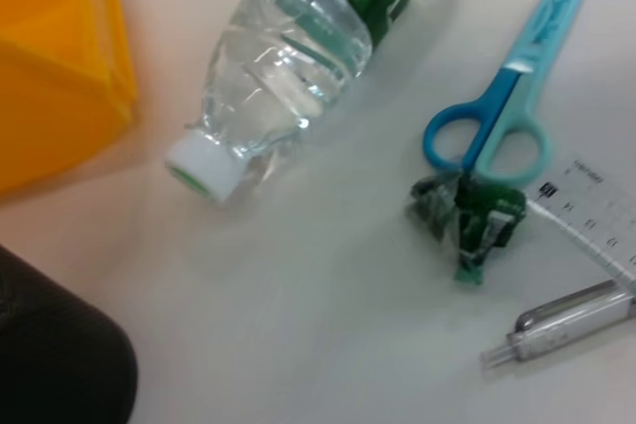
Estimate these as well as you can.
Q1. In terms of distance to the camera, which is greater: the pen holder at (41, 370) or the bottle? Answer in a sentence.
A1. Ranking the pen holder at (41, 370) and the bottle by depth, the farther comes out as the bottle.

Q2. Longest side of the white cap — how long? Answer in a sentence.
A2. The object referred to as the white cap is roughly 3.0 centimeters long.

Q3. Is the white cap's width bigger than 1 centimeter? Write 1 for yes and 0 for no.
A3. 1

